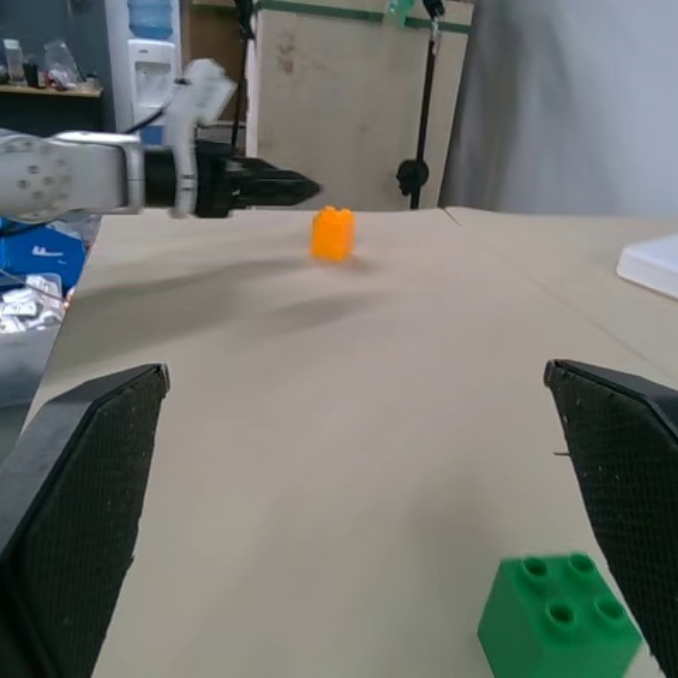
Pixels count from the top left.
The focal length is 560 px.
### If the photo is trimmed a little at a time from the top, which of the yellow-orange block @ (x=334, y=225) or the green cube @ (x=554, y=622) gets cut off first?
the yellow-orange block

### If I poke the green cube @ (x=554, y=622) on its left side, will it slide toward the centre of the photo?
no

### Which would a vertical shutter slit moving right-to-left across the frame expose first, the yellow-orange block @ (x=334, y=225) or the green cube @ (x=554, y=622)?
the green cube

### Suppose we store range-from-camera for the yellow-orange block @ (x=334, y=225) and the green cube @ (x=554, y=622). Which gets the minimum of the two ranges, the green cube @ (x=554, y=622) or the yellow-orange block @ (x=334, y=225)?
the green cube

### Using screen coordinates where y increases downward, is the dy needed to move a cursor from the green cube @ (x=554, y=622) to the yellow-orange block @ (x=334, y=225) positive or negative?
negative

